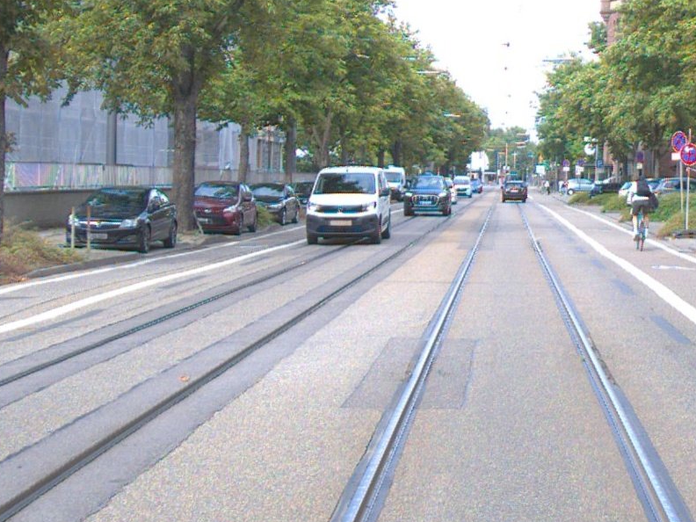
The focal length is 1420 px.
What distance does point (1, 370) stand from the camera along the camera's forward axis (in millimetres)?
11733

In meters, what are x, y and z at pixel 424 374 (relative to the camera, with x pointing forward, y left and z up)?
(11.30, -0.60, -0.86)

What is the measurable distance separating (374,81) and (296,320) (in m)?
63.3

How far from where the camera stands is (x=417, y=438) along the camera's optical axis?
8.51m

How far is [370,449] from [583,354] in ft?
15.6

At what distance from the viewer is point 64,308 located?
17.7 metres

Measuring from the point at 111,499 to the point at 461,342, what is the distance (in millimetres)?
6800

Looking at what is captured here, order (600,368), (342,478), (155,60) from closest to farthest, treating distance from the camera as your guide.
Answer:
(342,478)
(600,368)
(155,60)

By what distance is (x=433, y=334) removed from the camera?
13948 mm

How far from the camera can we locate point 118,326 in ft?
50.3

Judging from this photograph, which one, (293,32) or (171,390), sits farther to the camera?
(293,32)

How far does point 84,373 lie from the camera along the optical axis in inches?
449

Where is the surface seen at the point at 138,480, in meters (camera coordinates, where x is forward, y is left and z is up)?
(7.35, 1.04, -1.04)

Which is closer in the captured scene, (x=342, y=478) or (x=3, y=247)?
(x=342, y=478)

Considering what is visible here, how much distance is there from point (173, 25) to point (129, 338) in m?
20.7

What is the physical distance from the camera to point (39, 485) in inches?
292

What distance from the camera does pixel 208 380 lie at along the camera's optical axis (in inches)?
439

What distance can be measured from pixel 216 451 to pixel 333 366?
3733 millimetres

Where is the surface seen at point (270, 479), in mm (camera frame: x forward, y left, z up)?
(7357, 386, -1050)

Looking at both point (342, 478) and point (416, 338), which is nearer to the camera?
point (342, 478)

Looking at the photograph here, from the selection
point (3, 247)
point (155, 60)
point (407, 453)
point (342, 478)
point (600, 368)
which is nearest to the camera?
point (342, 478)

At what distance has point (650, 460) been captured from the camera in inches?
307

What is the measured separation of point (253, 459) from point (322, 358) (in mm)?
4394
